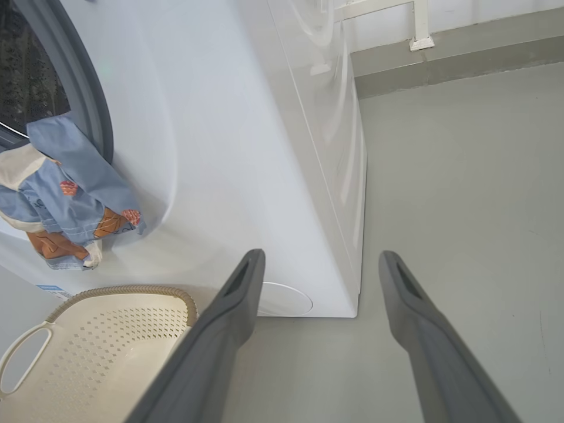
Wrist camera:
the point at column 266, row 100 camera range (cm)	18.5
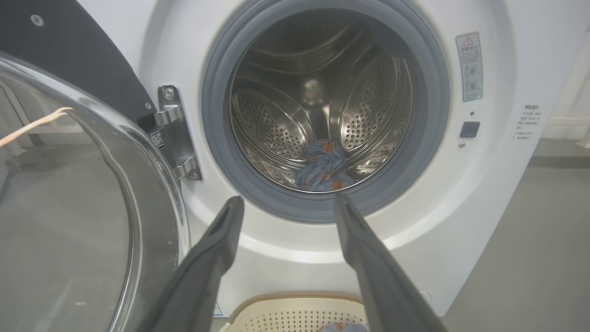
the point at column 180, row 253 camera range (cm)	19.8
